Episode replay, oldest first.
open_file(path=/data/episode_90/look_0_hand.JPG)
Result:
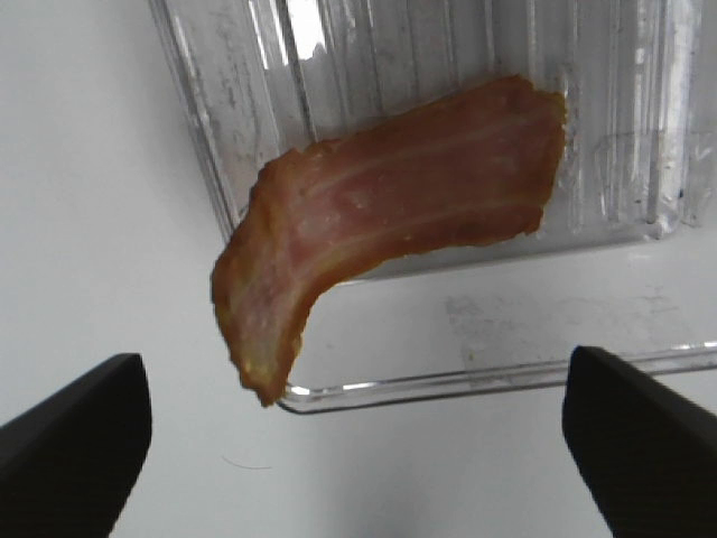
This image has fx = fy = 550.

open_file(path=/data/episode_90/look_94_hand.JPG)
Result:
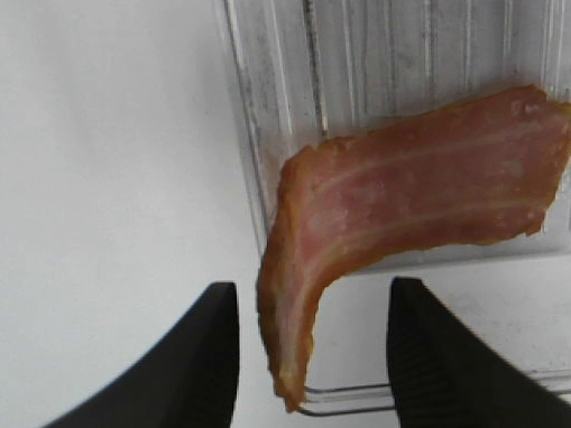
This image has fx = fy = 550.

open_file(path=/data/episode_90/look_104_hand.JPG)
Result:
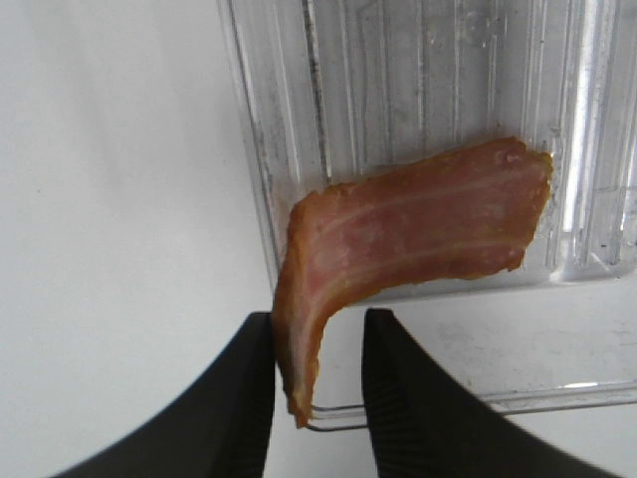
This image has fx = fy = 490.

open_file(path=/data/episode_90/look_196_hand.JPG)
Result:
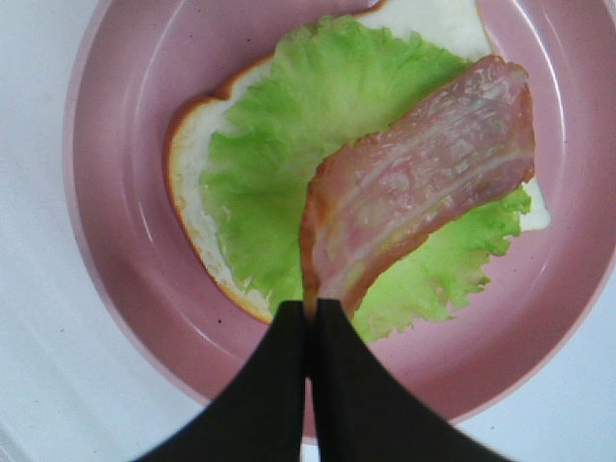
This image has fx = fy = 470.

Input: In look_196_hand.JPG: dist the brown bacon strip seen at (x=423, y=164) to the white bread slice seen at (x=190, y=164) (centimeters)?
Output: I'd say 7.7cm.
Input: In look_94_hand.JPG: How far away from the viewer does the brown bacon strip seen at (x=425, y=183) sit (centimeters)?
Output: Its depth is about 16.4cm.
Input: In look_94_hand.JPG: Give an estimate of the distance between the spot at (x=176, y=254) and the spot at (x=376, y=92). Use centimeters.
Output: I get 8.4cm.
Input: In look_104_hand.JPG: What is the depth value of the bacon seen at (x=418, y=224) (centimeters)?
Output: It's about 16.6cm away.
